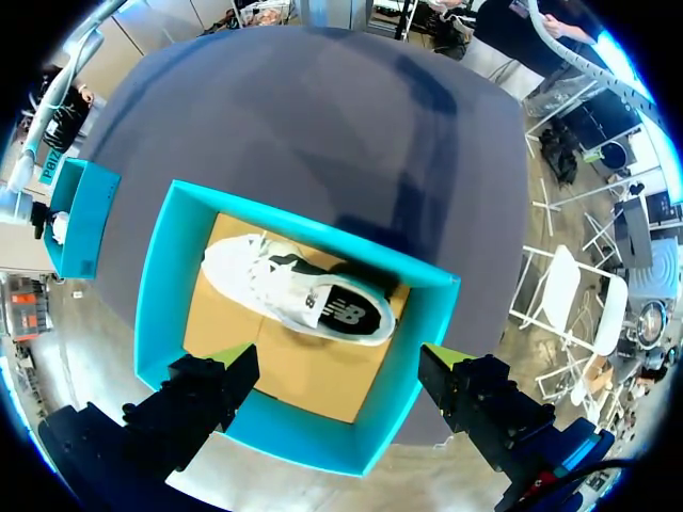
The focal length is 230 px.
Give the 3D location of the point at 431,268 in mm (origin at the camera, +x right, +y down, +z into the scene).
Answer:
(95, 7, 221)

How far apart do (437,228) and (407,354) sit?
0.218m

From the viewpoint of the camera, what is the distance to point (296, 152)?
1.214 feet

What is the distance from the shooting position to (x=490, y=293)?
1.184 ft

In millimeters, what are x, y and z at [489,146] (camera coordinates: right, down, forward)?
(340, -261, 381)

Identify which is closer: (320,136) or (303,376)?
(303,376)

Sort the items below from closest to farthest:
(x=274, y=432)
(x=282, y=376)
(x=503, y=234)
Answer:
(x=274, y=432) → (x=282, y=376) → (x=503, y=234)

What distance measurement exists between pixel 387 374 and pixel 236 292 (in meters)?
0.248

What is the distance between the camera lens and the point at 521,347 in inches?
44.18

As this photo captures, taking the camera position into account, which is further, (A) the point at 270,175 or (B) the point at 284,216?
(A) the point at 270,175

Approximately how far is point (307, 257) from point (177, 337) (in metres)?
0.290

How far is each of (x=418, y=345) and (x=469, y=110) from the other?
53.1cm

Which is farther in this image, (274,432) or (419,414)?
(419,414)

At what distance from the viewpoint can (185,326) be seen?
1.113ft

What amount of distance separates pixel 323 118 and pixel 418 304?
0.375m

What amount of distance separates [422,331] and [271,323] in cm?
23.2

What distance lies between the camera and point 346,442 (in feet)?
0.902

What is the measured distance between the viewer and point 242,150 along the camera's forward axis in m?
0.369

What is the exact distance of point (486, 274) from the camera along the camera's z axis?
1.191 feet

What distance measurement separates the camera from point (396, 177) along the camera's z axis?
0.370m

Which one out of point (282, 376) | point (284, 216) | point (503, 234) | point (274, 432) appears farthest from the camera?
point (503, 234)

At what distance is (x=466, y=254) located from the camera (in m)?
0.364

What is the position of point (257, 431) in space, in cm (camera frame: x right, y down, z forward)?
(-11.7, 24.2, 23.7)
